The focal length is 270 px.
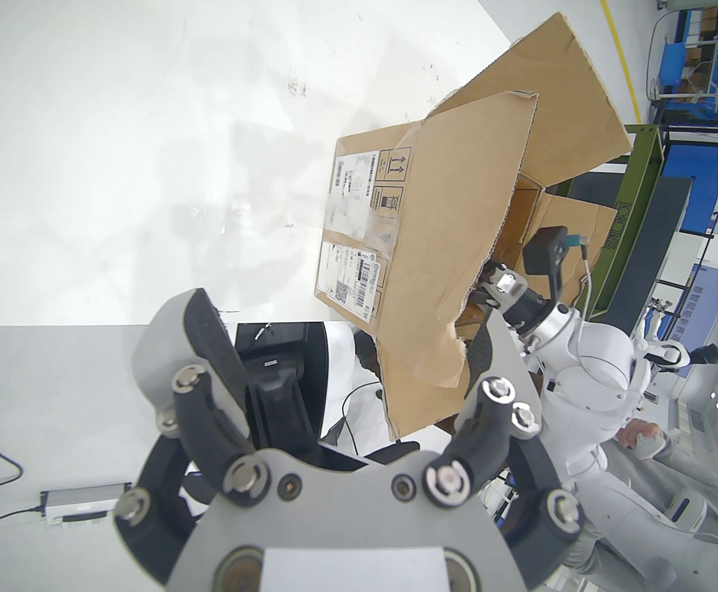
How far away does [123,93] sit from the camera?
0.771 ft

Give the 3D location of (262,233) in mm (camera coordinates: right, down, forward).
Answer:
(-117, -89, 360)

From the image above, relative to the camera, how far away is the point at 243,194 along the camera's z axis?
1.080 feet

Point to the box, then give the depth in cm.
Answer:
(426, 223), 24.8 cm

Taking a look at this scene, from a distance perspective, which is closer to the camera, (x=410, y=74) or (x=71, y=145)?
(x=71, y=145)

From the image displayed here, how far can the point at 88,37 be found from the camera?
0.672ft

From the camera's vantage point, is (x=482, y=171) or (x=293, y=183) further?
(x=293, y=183)

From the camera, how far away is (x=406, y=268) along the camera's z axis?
275mm

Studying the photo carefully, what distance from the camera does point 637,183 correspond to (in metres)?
0.81

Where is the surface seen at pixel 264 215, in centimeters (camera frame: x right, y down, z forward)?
(-11.3, -11.1, 35.3)

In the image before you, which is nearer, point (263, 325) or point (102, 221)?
point (102, 221)

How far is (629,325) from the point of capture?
3.533 feet

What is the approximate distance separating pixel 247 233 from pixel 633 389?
51.3 cm

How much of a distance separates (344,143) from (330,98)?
0.215 ft

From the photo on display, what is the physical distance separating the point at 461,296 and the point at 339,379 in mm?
806

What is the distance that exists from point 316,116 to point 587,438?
22.67 inches

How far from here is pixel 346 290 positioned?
14.77 inches

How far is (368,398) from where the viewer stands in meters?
1.68
